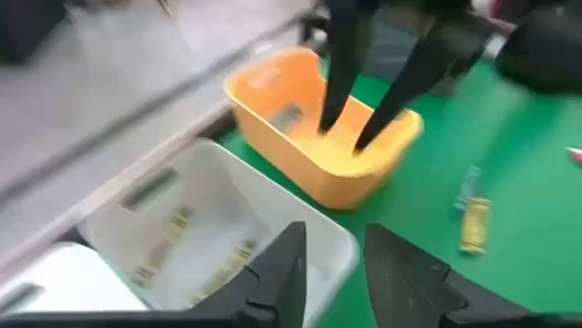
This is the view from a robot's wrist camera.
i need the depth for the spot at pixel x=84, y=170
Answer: 1.557 m.
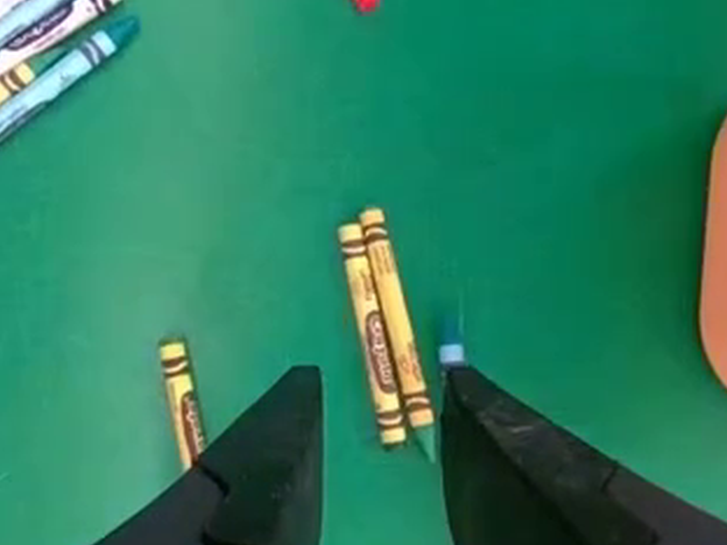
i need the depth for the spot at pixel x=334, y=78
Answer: 0.285 m.
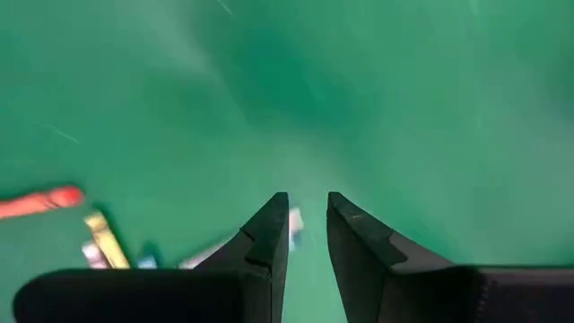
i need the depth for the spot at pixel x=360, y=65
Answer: 0.138 m.
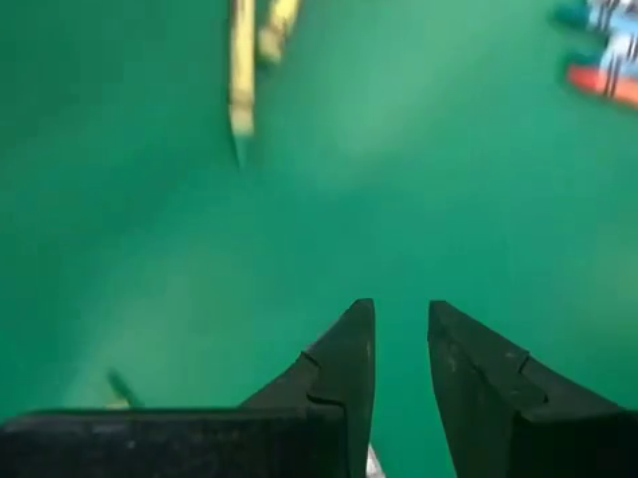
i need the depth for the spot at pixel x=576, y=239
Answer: 0.211 m.
